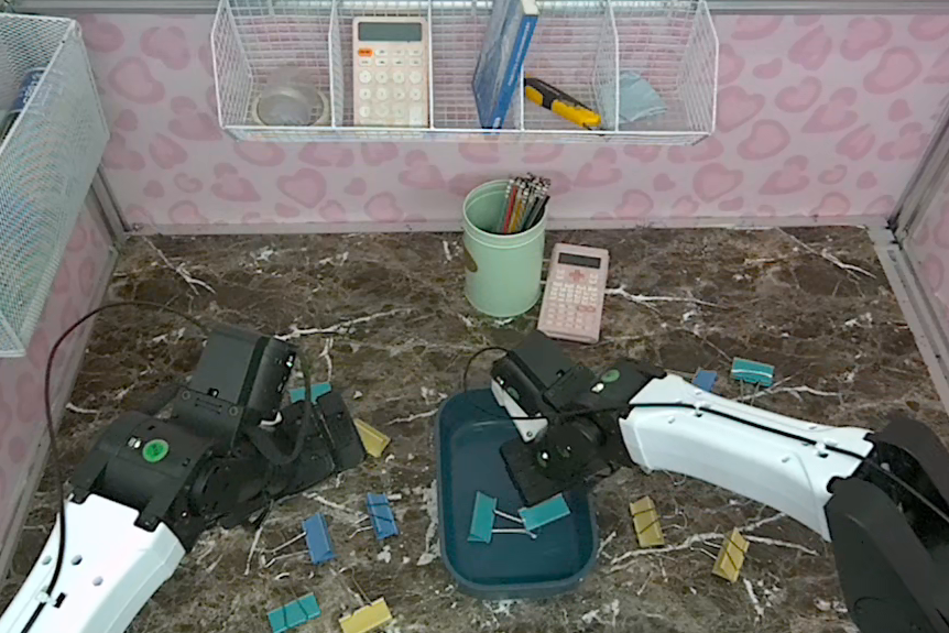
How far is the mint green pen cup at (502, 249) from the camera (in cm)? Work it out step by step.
Edge pixels: (460, 249), (544, 249)
True span ≈ 10.6 cm
Span in the image = 544 - 460 = 84 px
Focal length ≈ 820 px
Depth = focal length × true span / span in the image = 820 × 10.6 / 84 = 103.5 cm
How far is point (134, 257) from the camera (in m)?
1.210
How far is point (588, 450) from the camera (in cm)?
66.2
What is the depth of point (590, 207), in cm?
124.7
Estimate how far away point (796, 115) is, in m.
1.128
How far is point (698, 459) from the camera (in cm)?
59.9
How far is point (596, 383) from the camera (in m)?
0.683
